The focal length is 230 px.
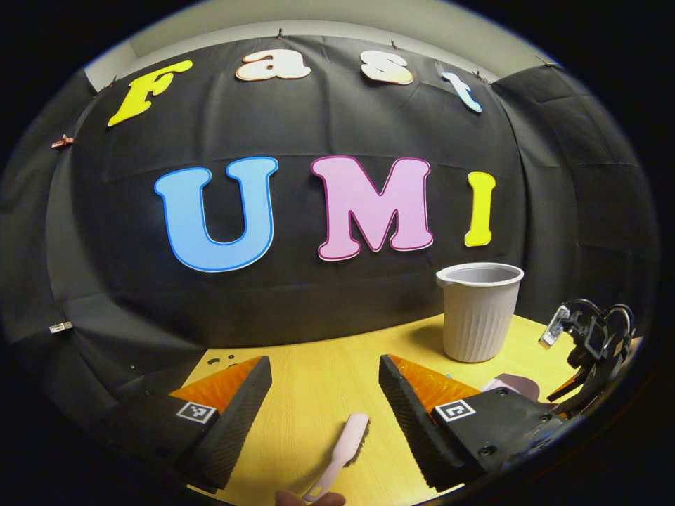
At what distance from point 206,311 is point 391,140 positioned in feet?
2.588

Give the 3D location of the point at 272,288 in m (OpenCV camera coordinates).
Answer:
(-0.179, 0.111, 0.594)

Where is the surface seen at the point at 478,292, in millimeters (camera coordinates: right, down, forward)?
(313, 95, 420)

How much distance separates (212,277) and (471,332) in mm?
689

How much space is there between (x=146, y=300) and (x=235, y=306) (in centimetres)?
29.7

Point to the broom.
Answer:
(342, 446)

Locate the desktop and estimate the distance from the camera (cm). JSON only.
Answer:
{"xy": [319, 379], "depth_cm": 50.6}

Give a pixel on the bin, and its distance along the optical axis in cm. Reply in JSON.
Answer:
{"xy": [480, 313], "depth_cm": 42.5}

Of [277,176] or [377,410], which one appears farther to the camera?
[277,176]

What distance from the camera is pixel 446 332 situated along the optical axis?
50.9cm

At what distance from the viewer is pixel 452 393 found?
3.22 inches

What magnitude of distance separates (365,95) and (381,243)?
0.519 meters

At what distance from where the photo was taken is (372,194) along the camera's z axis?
597mm

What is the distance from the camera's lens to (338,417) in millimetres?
361

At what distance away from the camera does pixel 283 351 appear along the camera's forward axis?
657mm

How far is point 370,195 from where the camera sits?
0.597 metres

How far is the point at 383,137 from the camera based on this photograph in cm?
56.6

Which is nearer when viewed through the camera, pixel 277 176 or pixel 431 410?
pixel 431 410

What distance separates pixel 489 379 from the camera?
1.249 ft

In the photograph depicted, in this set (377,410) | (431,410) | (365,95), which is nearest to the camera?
(431,410)
